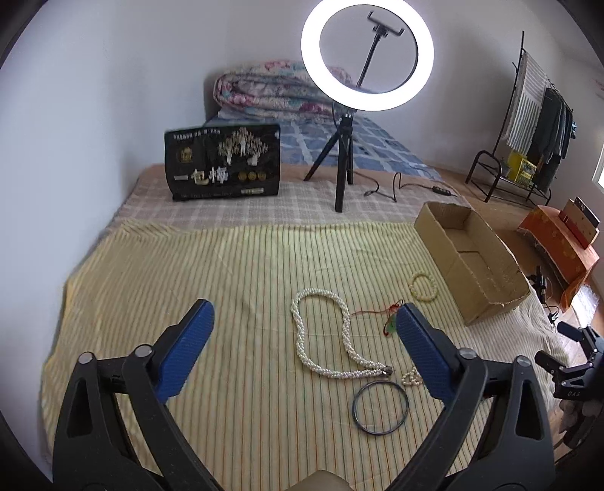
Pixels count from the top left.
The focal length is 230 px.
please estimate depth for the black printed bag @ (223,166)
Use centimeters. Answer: The camera is 42.2 cm from the black printed bag @ (223,166).
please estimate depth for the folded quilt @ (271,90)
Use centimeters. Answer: The camera is 94.8 cm from the folded quilt @ (271,90).
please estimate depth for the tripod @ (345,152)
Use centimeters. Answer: The camera is 44.3 cm from the tripod @ (345,152).
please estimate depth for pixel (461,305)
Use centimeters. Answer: The camera is 30.2 cm from pixel (461,305).
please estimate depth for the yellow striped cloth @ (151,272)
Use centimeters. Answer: The camera is 28.7 cm from the yellow striped cloth @ (151,272).
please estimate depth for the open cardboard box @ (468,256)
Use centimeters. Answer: The camera is 40.5 cm from the open cardboard box @ (468,256).
